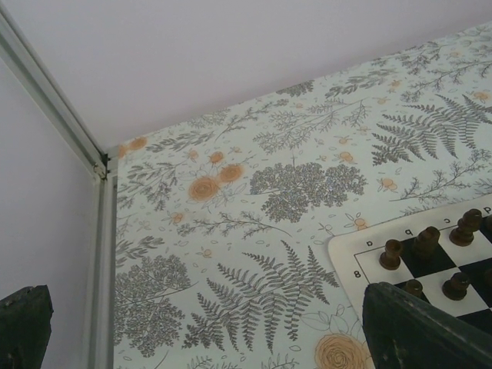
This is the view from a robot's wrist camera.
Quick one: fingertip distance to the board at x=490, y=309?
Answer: About 29.1 centimetres
